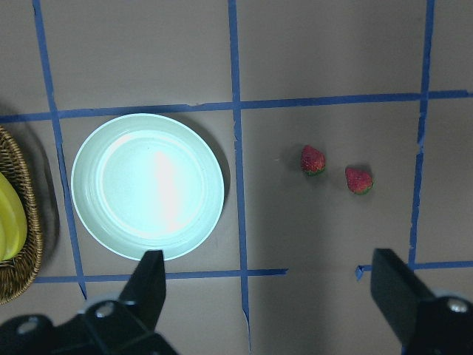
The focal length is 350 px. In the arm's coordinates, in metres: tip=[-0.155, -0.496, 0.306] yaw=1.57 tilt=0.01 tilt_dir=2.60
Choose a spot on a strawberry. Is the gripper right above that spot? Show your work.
Strawberry: pixel (312, 159)
Going straight down, the gripper lands at: (255, 159)
Gap right in the picture ~ 0.071 m
Gap up in the picture ~ 0.004 m
Picture right, in the arm's axes = (cos(yaw), sin(yaw)) = (cos(1.57), sin(1.57)) = (0.001, 1.000)
Picture up, in the arm's axes = (-sin(yaw), cos(yaw)) = (-1.000, 0.001)
Move = gap right * picture right + gap up * picture up = 0.071 * (0.001, 1.000) + 0.004 * (-1.000, 0.001) = (-0.004, 0.071) m
Target = tip + move = (-0.155, -0.496) + (-0.004, 0.071) = (-0.159, -0.425) m
Distance to move = sqrt((-0.004)**2 + 0.071**2) = 0.071 m
Lined up (within 0.02 m)? 0.071 >= 0.02, so no
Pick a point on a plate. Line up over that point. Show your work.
Plate: pixel (146, 181)
Going straight down, the gripper lands at: (255, 159)
Gap right in the picture ~ -0.145 m
Gap up in the picture ~ -0.026 m
Picture right, in the arm's axes = (cos(yaw), sin(yaw)) = (cos(1.57), sin(1.57)) = (0.001, 1.000)
Picture up, in the arm's axes = (-sin(yaw), cos(yaw)) = (-1.000, 0.001)
Move = gap right * picture right + gap up * picture up = -0.145 * (0.001, 1.000) + (-0.026) * (-1.000, 0.001) = (0.026, -0.145) m
Target = tip + move = (-0.155, -0.496) + (0.026, -0.145) = (-0.129, -0.641) m
Distance to move = sqrt(0.026**2 + (-0.145)**2) = 0.147 m
Lined up before moving (within 0.02 m)? 0.147 >= 0.02, so no
